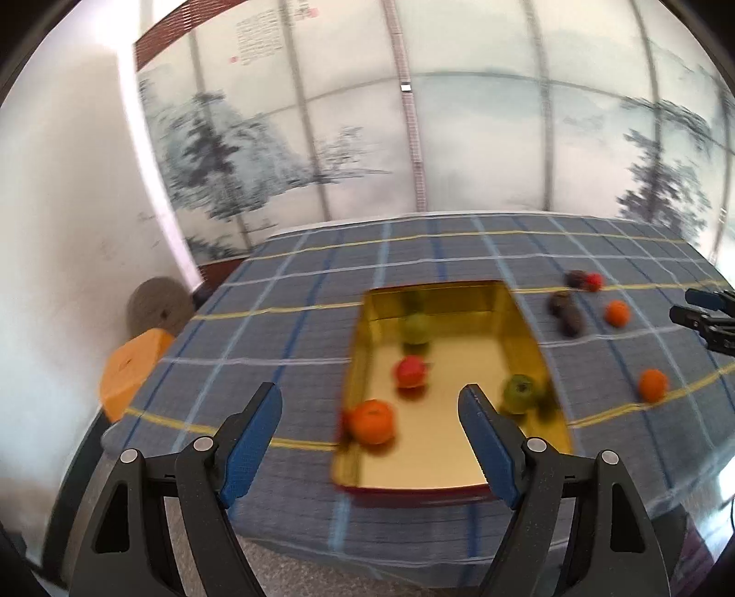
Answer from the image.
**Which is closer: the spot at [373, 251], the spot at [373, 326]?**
the spot at [373, 326]

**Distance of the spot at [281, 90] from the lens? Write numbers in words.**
nine hundred three millimetres

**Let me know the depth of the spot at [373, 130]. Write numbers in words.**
eight hundred eighty-eight millimetres

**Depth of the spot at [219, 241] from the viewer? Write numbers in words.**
one thousand four hundred thirty-eight millimetres

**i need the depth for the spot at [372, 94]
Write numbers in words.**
seven hundred ninety-one millimetres

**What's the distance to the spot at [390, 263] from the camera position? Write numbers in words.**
four hundred eighty-six millimetres

